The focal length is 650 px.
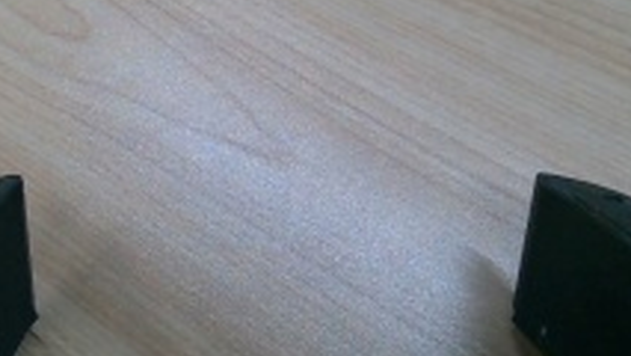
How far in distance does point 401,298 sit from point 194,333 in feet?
0.111

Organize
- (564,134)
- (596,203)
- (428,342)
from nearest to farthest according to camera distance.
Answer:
(596,203) → (428,342) → (564,134)

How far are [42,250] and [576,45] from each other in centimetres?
10.9

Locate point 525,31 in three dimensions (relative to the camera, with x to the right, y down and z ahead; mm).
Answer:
(42, -30, 137)

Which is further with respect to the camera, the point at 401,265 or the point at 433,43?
the point at 433,43

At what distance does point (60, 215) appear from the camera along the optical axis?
108 millimetres

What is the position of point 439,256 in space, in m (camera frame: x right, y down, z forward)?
(0.020, 0.013, 0.111)

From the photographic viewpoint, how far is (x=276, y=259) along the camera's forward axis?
4.25 inches

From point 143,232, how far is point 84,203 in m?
0.012

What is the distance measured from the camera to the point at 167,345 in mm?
99

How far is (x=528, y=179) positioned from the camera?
120 mm

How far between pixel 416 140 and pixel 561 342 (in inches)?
1.89

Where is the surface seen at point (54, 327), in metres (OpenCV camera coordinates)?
(-0.042, 0.024, 0.099)

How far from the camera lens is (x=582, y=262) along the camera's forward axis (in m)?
0.080

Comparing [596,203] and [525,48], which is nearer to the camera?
[596,203]

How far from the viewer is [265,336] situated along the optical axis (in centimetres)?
10.2

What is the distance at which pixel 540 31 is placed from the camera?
0.450ft

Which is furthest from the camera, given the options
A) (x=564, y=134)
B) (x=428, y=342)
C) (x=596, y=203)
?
(x=564, y=134)

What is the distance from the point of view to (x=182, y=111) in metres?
0.120

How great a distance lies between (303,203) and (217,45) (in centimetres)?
3.9

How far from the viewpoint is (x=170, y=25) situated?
130 millimetres

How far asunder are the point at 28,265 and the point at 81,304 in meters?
0.020

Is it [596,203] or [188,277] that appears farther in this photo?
[188,277]
